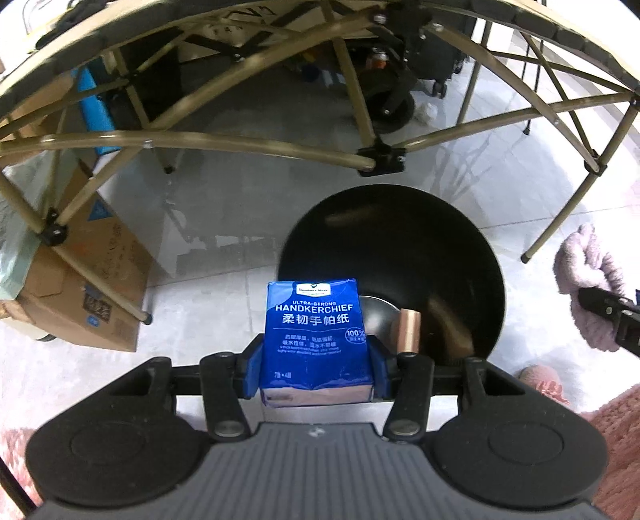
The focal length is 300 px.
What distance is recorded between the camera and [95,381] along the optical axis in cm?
45.6

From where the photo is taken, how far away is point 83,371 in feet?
1.523

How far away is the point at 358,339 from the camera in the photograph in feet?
0.445

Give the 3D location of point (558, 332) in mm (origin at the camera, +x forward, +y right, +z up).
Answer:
(484, 524, -141)

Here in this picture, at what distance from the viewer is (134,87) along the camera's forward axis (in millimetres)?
466

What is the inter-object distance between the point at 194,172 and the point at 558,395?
94.1cm

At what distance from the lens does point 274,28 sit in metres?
0.436

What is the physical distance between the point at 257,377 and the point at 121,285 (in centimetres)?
48.9

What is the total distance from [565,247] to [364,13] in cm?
21.3

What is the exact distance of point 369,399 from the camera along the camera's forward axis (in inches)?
4.84

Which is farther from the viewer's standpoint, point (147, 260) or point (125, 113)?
point (125, 113)

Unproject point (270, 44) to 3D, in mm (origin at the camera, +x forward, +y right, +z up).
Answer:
(535, -109, 509)

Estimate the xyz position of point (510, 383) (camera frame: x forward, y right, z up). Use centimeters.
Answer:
(7.2, 5.9, -3.5)

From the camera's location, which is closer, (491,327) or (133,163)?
(491,327)

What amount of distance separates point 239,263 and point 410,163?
1.579 feet

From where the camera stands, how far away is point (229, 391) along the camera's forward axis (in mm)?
75

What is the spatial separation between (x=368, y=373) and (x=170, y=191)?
0.727 metres

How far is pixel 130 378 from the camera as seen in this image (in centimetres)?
7.5

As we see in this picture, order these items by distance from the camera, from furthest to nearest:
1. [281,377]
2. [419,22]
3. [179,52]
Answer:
[179,52] > [419,22] > [281,377]

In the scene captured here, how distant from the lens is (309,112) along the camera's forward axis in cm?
80.9

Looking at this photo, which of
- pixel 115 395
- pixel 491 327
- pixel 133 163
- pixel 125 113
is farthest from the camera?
pixel 133 163

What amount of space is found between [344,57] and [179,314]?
0.511 metres
